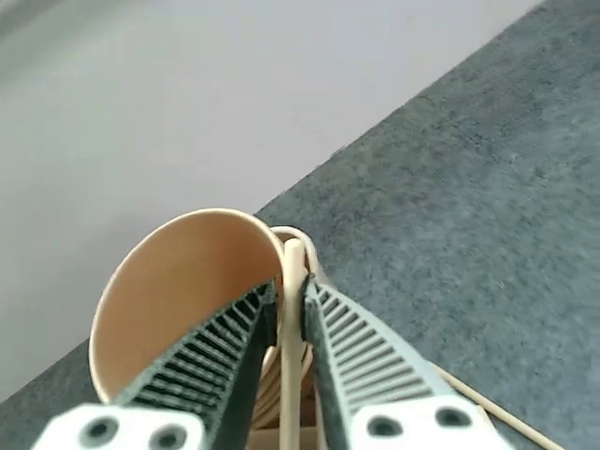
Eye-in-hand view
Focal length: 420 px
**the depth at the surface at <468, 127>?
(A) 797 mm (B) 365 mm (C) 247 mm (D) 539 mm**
B

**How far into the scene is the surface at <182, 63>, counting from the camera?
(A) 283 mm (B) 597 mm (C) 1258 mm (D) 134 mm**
A

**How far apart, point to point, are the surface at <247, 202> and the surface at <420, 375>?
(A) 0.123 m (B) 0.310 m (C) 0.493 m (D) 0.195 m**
B

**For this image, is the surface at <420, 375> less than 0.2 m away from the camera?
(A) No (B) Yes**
B

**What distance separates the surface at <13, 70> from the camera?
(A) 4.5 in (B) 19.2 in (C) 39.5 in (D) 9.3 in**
D

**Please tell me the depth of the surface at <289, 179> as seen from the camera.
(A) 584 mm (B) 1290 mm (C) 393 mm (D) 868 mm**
C

